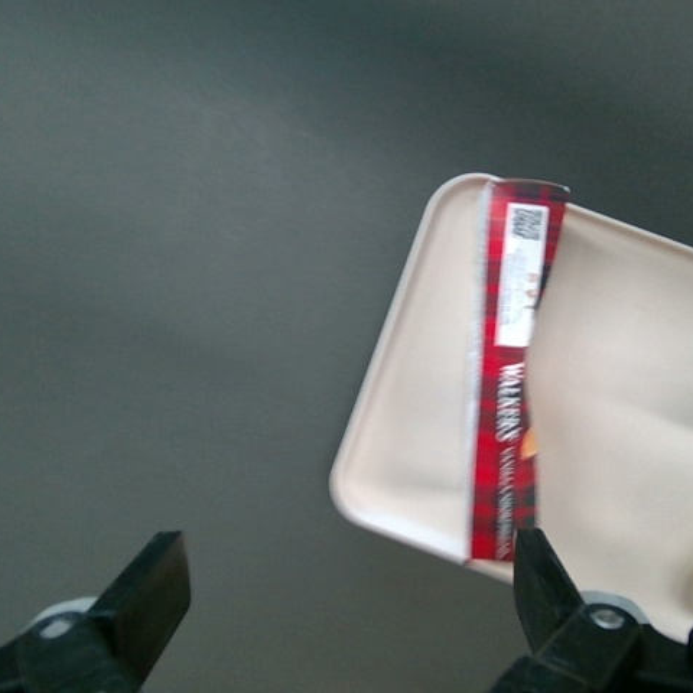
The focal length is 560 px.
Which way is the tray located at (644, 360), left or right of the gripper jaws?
right

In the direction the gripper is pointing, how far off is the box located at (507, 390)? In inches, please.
7.8 inches

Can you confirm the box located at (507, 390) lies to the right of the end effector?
yes

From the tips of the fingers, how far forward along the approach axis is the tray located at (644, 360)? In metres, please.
0.227 metres

